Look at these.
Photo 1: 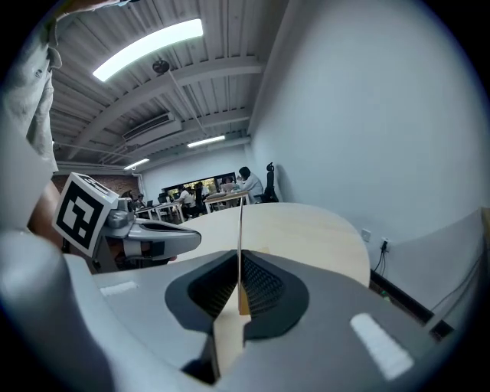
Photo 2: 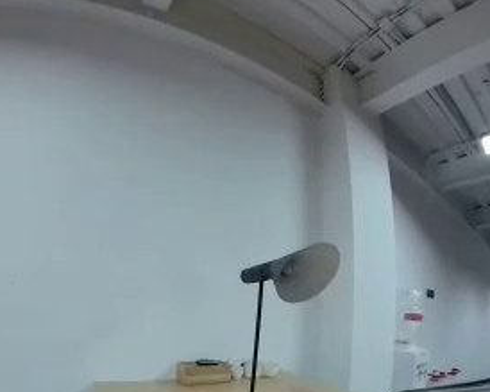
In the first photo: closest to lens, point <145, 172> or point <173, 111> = point <173, 111>
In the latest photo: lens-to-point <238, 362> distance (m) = 1.08
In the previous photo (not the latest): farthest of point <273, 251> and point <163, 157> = point <163, 157>
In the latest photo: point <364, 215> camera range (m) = 1.68
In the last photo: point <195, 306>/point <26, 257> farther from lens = point <195, 306>
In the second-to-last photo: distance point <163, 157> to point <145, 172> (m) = 1.08
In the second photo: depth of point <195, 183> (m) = 1.35
